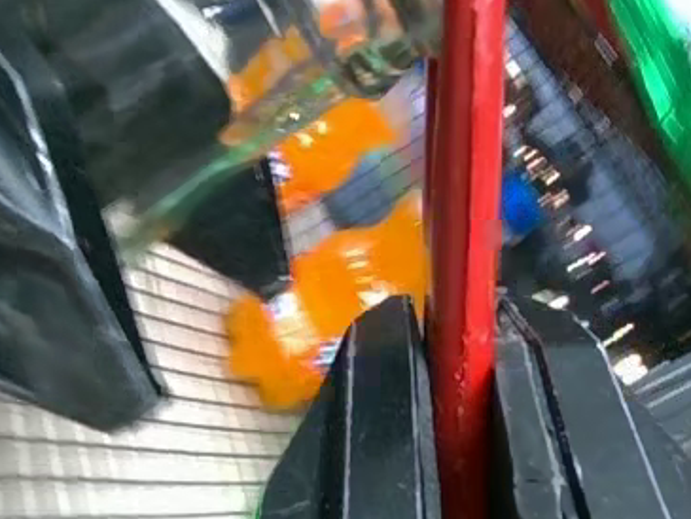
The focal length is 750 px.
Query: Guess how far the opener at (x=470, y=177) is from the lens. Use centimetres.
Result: Around 6.7 cm
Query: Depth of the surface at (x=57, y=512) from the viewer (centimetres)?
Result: Around 23.3 cm
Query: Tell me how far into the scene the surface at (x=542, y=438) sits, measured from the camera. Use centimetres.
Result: Around 6.7 cm
